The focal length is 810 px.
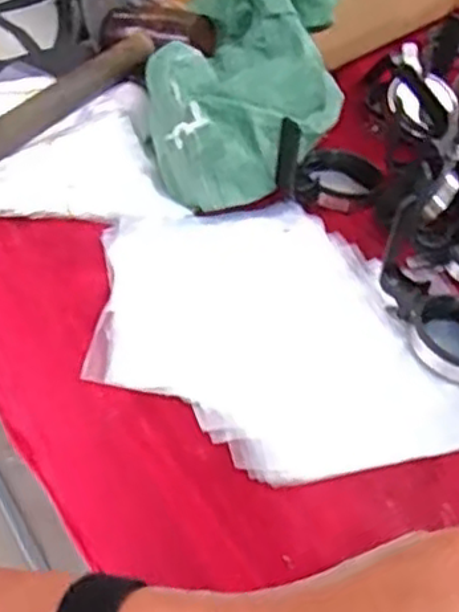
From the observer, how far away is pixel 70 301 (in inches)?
22.48

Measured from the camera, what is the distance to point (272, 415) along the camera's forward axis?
0.501 meters

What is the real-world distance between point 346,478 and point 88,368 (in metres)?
0.173

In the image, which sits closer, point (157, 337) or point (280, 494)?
point (280, 494)

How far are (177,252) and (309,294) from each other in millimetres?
106

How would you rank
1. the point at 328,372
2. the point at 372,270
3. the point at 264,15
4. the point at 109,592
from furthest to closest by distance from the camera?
the point at 264,15 → the point at 372,270 → the point at 328,372 → the point at 109,592

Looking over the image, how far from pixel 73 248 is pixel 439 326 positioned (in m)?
0.272

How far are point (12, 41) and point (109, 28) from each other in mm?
93

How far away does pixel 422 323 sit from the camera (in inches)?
22.34

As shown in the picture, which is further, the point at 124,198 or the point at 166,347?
the point at 124,198

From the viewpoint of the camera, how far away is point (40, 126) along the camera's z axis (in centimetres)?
65.0

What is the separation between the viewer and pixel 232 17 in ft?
2.344

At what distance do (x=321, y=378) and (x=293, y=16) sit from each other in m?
0.310

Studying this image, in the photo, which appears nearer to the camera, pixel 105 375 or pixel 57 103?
pixel 105 375

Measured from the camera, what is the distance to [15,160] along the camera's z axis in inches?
24.89

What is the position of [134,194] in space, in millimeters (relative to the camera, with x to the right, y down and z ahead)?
(-74, -88, 636)

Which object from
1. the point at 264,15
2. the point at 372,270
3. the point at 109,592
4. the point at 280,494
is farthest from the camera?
the point at 264,15

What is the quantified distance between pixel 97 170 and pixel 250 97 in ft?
0.448

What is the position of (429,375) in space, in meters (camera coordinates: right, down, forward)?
(0.134, 0.047, 0.542)

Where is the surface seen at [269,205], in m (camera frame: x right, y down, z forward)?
(0.033, -0.082, 0.658)

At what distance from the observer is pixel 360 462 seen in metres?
0.485

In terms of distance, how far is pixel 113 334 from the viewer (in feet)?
1.789

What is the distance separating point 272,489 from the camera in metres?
0.472
